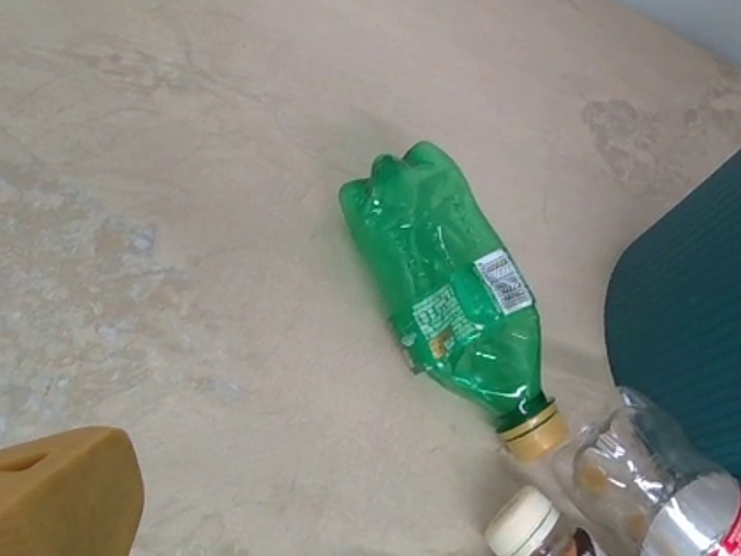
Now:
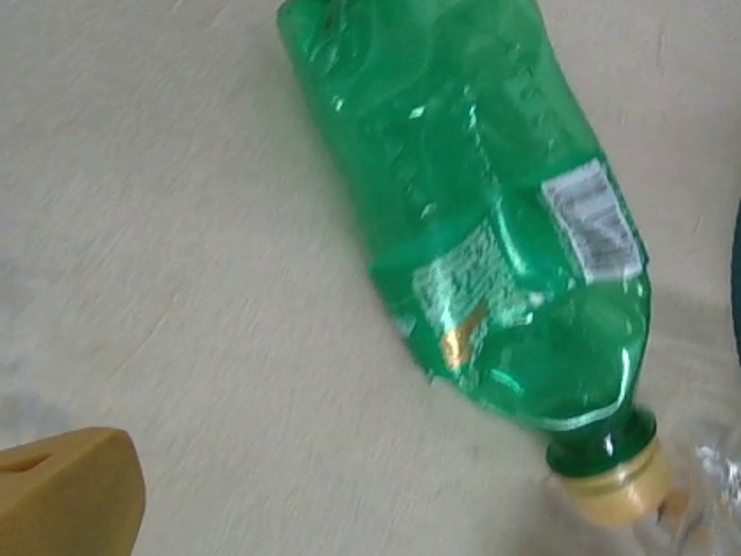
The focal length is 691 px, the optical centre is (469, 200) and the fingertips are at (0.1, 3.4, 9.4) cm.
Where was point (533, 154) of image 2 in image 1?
[468, 246]
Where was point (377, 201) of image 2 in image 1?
[392, 276]
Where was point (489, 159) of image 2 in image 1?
[447, 251]
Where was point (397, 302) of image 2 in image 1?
[405, 327]
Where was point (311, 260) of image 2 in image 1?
[357, 317]
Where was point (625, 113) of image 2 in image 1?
[527, 246]
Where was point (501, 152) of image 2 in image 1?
[452, 247]
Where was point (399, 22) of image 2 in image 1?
[399, 186]
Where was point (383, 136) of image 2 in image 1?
[394, 241]
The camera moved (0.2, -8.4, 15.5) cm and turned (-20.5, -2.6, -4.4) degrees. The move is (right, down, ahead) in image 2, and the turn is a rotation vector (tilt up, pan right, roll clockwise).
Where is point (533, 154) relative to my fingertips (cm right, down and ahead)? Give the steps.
Same point in image 1: (468, 246)
Lens distortion: small
Corrected for the turn = (468, 246) rotated by (20.5, 2.6, 4.4) degrees = (506, -6)
Shift in y = -6 - 154 = -160 px
Pixels from centre = -6 - 200 = -206 px
Depth = (focal length * move down - pixels from centre * move ahead) / shift = (691 * (-8.4) - (-206) * 15.5) / (-160) = (-5804.4 - (-3193)) / (-160) = -2611.4 / (-160) = 16.3 cm
Right of the camera = (x - centre x) * depth / focal length = (533 - 469) * 16.3 / 691 = 1.5 cm
Down from the camera = (y - centre y) * depth / focal length = (154 - 200) * 16.3 / 691 = -1.1 cm
Offset = (right, down, depth) - fingertips = (1.5, -1.1, 16.3) - (0.1, 3.4, 9.4) = (1.4, -4.5, 6.9) cm
Would the fingertips close on that exact spot? no
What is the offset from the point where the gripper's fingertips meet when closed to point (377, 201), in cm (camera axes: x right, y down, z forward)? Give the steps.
Same point in image 1: (392, 276)
Lens distortion: small
Corrected for the turn = (392, 276) rotated by (20.5, 2.6, 4.4) degrees = (426, 20)
Shift in y = 20 - 201 = -181 px
Pixels from centre = 20 - 200 = -180 px
Depth = (focal length * move down - pixels from centre * move ahead) / shift = (691 * (-8.4) - (-180) * 15.5) / (-181) = (-5804.4 - (-2790)) / (-181) = -3014.4 / (-181) = 16.7 cm
Right of the camera = (x - centre x) * depth / focal length = (377 - 469) * 16.7 / 691 = -2.2 cm
Down from the camera = (y - centre y) * depth / focal length = (201 - 200) * 16.7 / 691 = 0.0 cm
Offset = (right, down, depth) - fingertips = (-2.2, 0.0, 16.7) - (0.1, 3.4, 9.4) = (-2.3, -3.4, 7.3) cm
Would the fingertips close on that exact spot? no
